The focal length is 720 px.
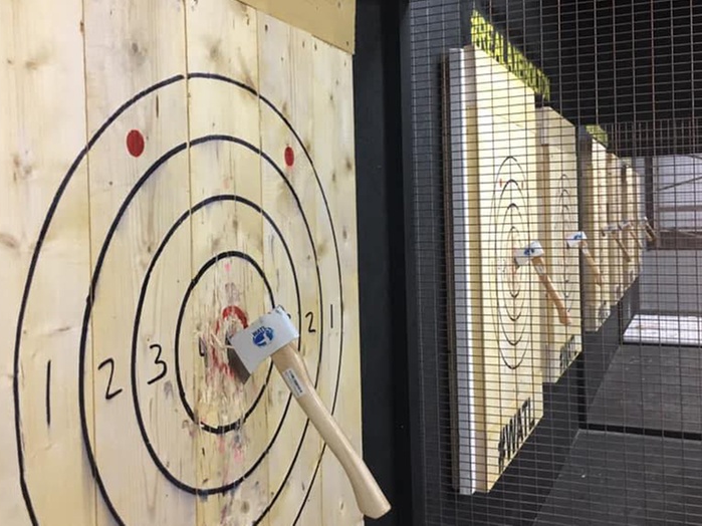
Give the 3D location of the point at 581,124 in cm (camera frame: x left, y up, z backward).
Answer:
(-94, 56, -290)

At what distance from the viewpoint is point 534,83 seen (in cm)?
243

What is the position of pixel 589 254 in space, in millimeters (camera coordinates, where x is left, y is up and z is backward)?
(-1132, 41, -3392)

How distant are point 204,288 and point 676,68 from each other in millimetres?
2865

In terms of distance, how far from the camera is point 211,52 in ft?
3.17

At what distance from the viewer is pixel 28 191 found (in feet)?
2.28

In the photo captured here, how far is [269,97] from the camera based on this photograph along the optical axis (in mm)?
1106

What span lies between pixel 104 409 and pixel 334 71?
2.57 feet

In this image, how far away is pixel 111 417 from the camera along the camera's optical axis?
0.79 m

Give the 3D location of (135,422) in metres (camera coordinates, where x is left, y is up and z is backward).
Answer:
(0.24, -0.18, -0.83)

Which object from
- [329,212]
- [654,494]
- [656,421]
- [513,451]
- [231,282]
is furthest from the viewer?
[656,421]

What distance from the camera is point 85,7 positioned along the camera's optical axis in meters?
0.77

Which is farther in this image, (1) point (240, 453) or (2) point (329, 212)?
(2) point (329, 212)

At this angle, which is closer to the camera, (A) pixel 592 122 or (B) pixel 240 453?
(B) pixel 240 453

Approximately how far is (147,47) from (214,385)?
0.43 m

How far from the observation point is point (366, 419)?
1510 mm

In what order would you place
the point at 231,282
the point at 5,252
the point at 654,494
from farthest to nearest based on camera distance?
the point at 654,494 → the point at 231,282 → the point at 5,252

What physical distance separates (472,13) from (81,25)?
1.44 metres

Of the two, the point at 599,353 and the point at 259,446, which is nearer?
the point at 259,446

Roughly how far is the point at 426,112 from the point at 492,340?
65 cm

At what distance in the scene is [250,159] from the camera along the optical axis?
1.05m

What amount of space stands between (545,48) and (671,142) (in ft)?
2.59

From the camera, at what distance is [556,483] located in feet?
9.32
